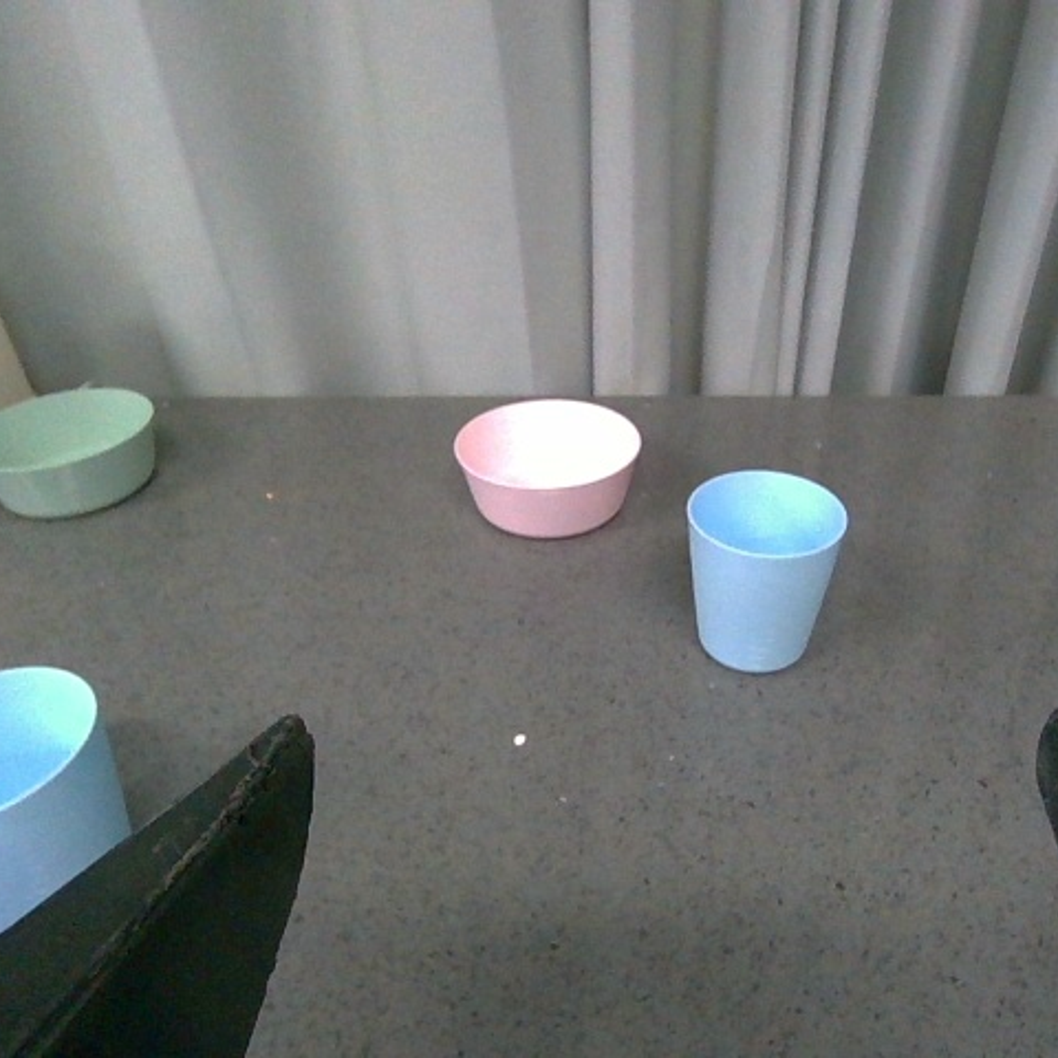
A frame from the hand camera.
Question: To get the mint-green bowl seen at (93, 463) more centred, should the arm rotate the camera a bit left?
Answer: Yes

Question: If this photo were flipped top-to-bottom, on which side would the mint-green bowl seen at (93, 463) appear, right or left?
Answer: Left

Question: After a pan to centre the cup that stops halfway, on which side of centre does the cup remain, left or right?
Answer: Right

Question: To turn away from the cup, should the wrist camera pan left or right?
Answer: Left

